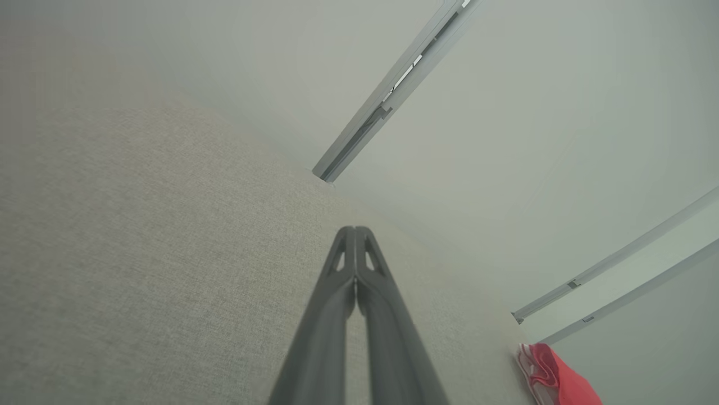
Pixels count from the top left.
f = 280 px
Find the depth of the point at (132, 79). I need it in millimetres. No need to be exact. Just the number.
Answer: 318
How much is the distance from the point at (299, 78) to the point at (224, 44), in millimetres? No need to be exact. Just the number.
Answer: 175
What's the camera depth reading for the point at (299, 78), in millimetres? No need to be exact. Just the number.
Answer: 641
Who is nearer to the camera, the point at (531, 207) or the point at (274, 82)?
Answer: point at (274, 82)
